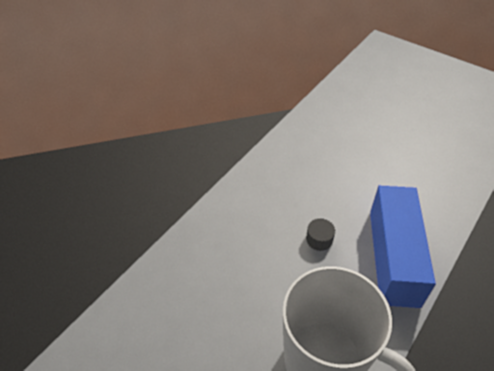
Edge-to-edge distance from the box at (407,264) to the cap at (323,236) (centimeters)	4.0 centimeters
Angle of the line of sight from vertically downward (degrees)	41 degrees
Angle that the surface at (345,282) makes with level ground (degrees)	87 degrees
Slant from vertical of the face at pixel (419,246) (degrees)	90 degrees
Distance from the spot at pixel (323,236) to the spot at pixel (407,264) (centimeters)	8.5 centimeters
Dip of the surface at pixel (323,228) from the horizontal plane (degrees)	0 degrees
